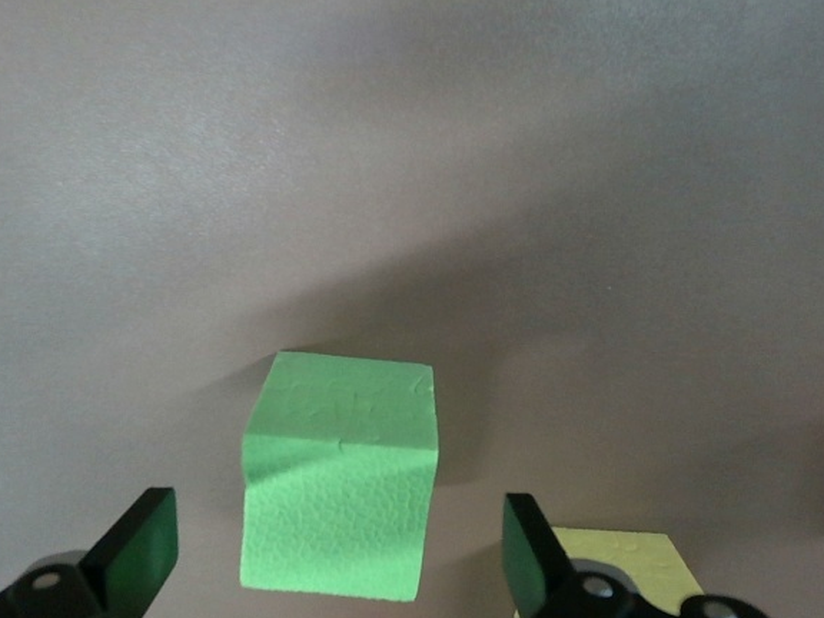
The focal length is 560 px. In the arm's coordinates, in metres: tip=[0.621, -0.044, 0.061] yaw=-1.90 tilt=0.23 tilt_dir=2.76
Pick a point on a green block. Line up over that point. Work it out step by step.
Green block: pixel (339, 475)
Going straight down, the gripper lands at: (341, 506)
Offset right in the image: about 0.001 m
Offset up in the image: about 0.011 m
Image right, in the arm's axes = (cos(yaw), sin(yaw)) = (cos(-1.90), sin(-1.90)) = (-0.323, -0.946)
Image up, in the arm's axes = (-sin(yaw), cos(yaw)) = (0.946, -0.323)
Move = offset right * image right + offset up * image up = 0.001 * (-0.323, -0.946) + 0.011 * (0.946, -0.323) = (0.010, -0.004) m
Goal = tip + move = (0.621, -0.044) + (0.010, -0.004) = (0.631, -0.048) m
Distance to move = sqrt(0.010^2 + (-0.004)^2) = 0.011 m
Lined up before moving (within 0.02 m)? 0.011 < 0.02, so yes
